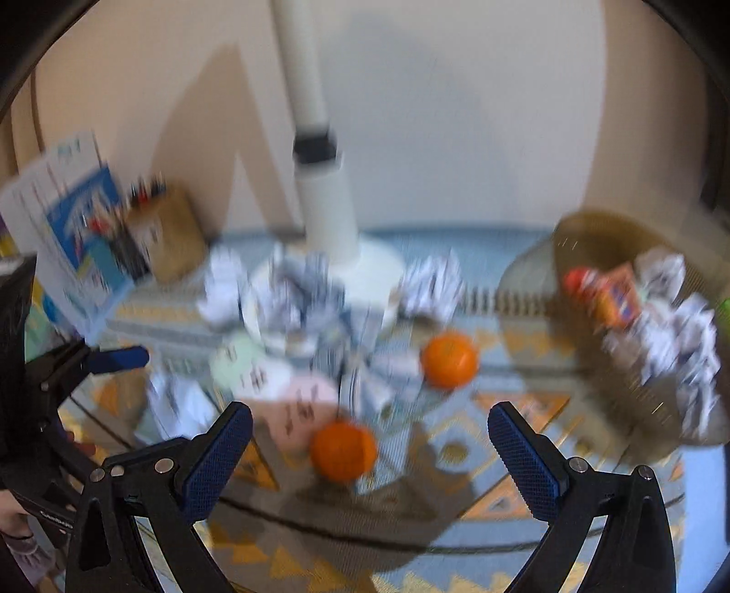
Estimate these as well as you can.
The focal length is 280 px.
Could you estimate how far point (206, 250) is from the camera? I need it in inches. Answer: I'd say 12.8 in.
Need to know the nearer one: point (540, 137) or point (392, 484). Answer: It looks like point (392, 484) is nearer.
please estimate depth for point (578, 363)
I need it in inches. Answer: I'd estimate 6.3 in.
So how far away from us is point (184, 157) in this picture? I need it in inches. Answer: About 9.4 in from the camera.
